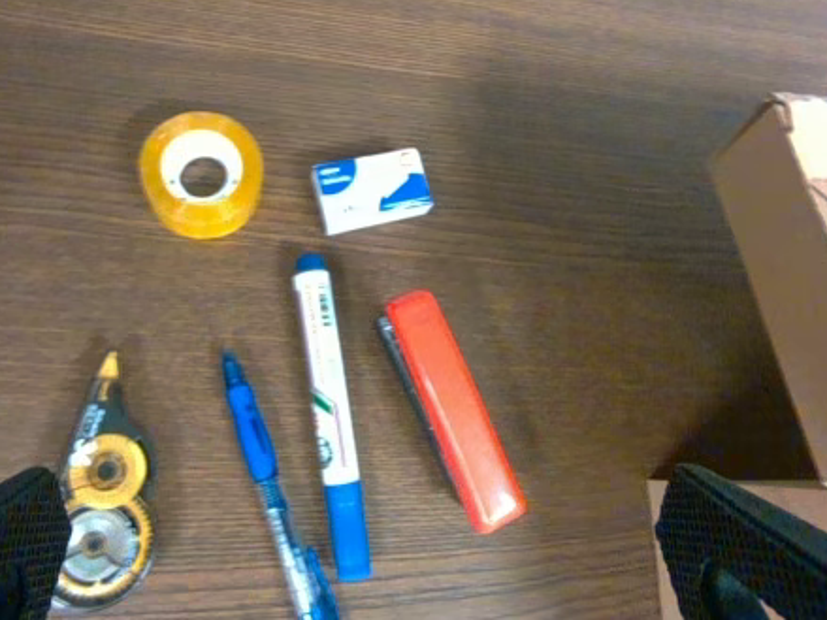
Prompt: Determine the axial distance between the fingertips and the yellow tape roll seen at (x=194, y=136). No need to be exact.
Response: approximately 21 cm

Prompt: Determine the axial distance between the fingertips and the box seen at (x=372, y=187). No need to be exact.
Response: approximately 21 cm

Prompt: Determine the axial distance between the fingertips and the blue pen seen at (x=300, y=575). No need to be exact.
Response: approximately 10 cm

Prompt: The yellow tape roll seen at (x=194, y=136): how far above or below the gripper axis, as the wrist camera sees it? No need to be exact.
Response: up: 1 cm

Prompt: What's the left-right and up-down distance between where the gripper is pointing and the blue pen seen at (x=300, y=575)? No need to be exact.
Response: left: 3 cm, down: 15 cm

Prompt: From the wrist camera view, is the yellow tape roll seen at (x=194, y=136) on the gripper's left side? (yes/no)
Response: yes

